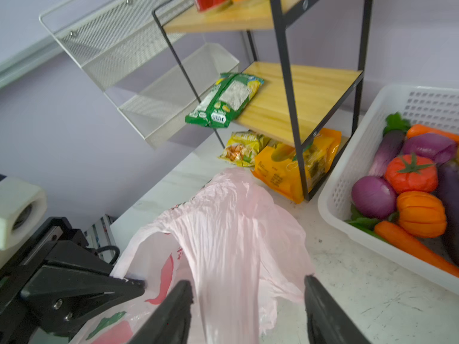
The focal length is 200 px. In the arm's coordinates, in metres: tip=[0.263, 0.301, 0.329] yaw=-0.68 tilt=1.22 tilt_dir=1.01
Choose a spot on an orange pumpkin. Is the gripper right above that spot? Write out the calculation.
Orange pumpkin: at (420, 208)
Spot straight below the gripper: (307, 342)
Offset right in the picture ≈ 0.207 m
Offset up in the picture ≈ 0.139 m
Picture right, in the arm's axes = (cos(yaw), sin(yaw)) = (cos(-0.68), sin(-0.68)) = (0.778, -0.629)
Picture up, in the arm's axes = (-sin(yaw), cos(yaw)) = (0.629, 0.778)
Move = offset right × picture right + offset up × picture up = 0.207 × (0.778, -0.629) + 0.139 × (0.629, 0.778) = (0.248, -0.022) m
Target = tip + move = (0.263, 0.301) + (0.248, -0.022) = (0.511, 0.279) m
Length of the move = √(0.248² + (-0.022)²) = 0.249 m
Lined up (within 0.02 m)? 0.249 ≥ 0.02, so no
